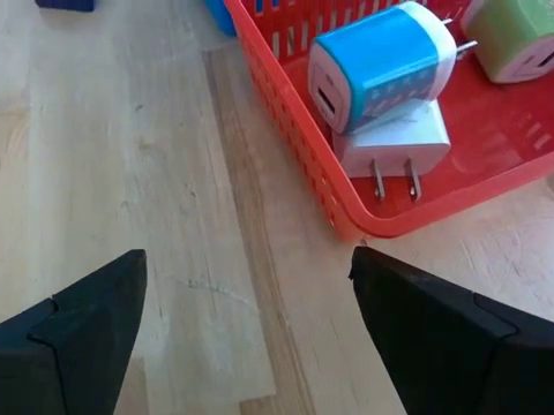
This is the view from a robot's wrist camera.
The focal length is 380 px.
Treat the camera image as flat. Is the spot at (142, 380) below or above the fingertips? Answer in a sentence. The spot at (142, 380) appears below the fingertips in the camera image.
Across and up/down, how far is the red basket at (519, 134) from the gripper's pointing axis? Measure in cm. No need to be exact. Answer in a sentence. Shift 11 cm right and 3 cm up.
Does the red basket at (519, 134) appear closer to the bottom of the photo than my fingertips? No.
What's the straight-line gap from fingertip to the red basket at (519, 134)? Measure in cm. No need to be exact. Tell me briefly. approx 13 cm
